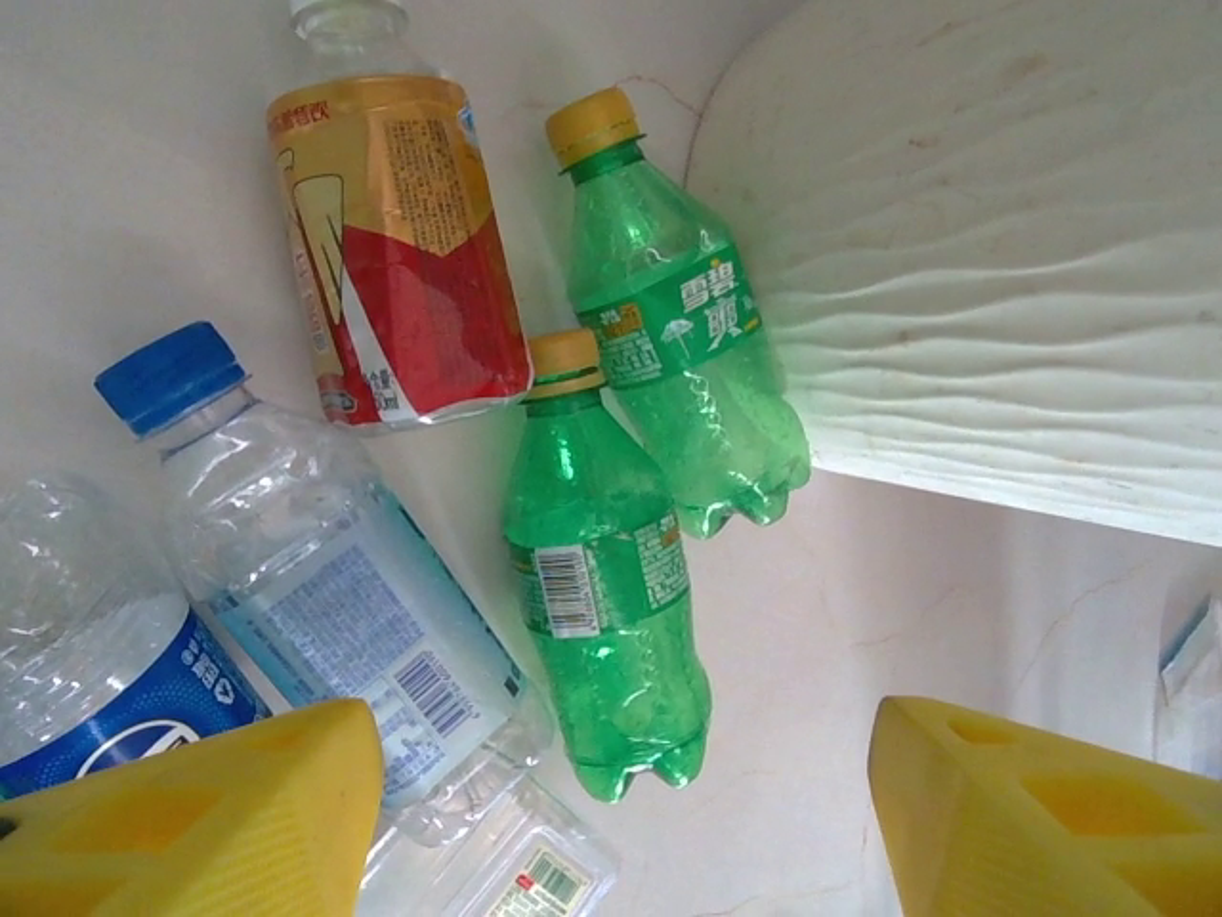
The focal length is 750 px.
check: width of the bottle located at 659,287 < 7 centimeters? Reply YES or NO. YES
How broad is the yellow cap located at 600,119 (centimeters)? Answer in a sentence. The yellow cap located at 600,119 has a width of 1.7 centimeters.
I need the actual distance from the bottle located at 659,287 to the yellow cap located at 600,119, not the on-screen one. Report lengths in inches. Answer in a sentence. The straight-line distance between the bottle located at 659,287 and the yellow cap located at 600,119 is 2.3 inches.
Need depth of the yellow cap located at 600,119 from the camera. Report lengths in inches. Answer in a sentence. In this image, the depth of the yellow cap located at 600,119 is roughly 9.6 inches.
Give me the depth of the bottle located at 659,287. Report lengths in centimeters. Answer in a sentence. The camera is separated from the bottle located at 659,287 by 24.7 centimeters.
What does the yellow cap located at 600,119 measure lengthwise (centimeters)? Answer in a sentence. Based on the photo, the length of the yellow cap located at 600,119 is estimated at 2.9 centimeters.
